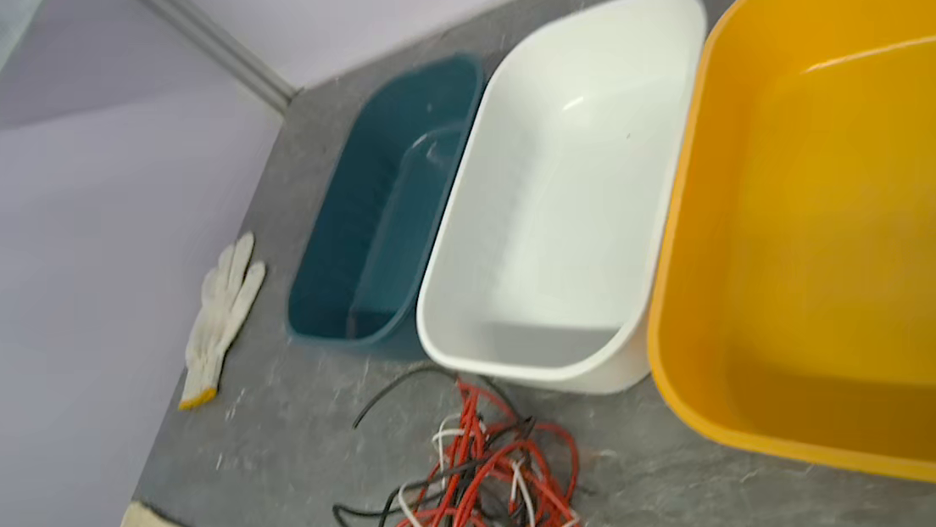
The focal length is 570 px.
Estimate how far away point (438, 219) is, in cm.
39.9
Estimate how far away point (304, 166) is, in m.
0.72
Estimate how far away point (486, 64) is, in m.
0.56
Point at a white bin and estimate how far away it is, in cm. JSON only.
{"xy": [534, 295], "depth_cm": 40.4}
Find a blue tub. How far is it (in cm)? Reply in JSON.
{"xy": [353, 295], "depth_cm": 52.7}
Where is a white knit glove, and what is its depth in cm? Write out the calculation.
Position in the image: (235, 278)
Endpoints: (180, 409), (252, 235)
Span in the image = sqrt((252 - 180)^2 + (409 - 235)^2) = 188 px
Actual span: about 21.5 cm
Distance = focal length * actual span / span in the image = 570 * 21.5 / 188 = 65.2 cm
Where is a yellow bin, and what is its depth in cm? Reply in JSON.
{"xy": [913, 306], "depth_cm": 26.4}
